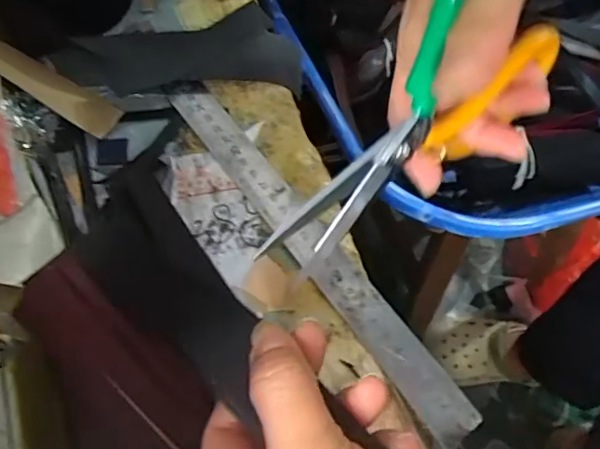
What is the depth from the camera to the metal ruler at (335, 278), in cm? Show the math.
Edges: (186, 86), (462, 438)
True size across the view: about 25.9 cm
Size in the image = sqrt((462 - 186)^2 + (438 - 86)^2) = 447 px
Focal length: about 520 px
Depth = focal length * true size / size in the image = 520 * 25.9 / 447 = 30.1 cm
